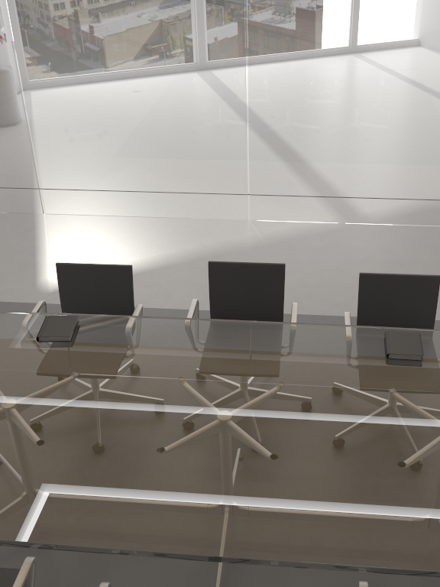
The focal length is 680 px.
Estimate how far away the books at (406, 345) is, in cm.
310.4
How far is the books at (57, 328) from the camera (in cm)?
324.8
